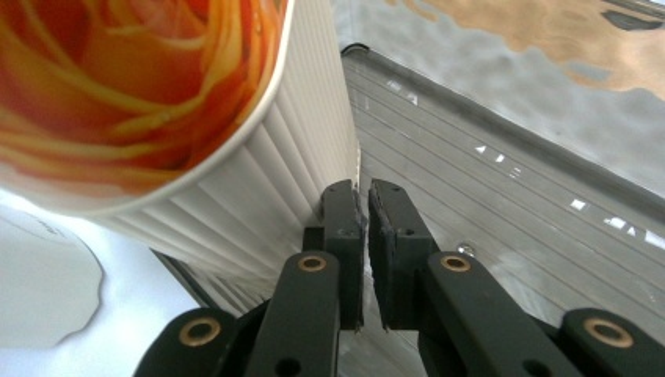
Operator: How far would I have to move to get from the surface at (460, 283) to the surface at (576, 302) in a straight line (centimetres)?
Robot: 11.2
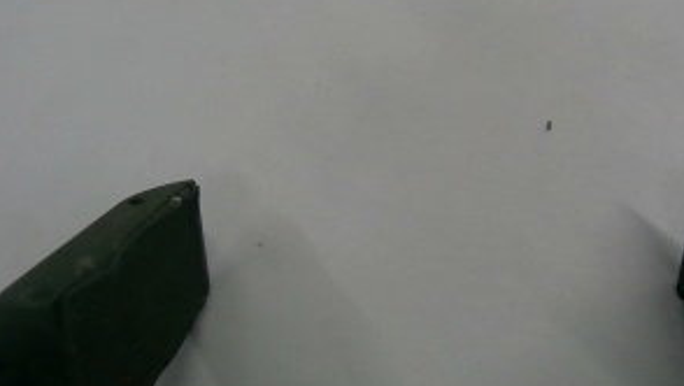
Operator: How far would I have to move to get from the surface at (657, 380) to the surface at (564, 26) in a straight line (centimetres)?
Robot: 8.2
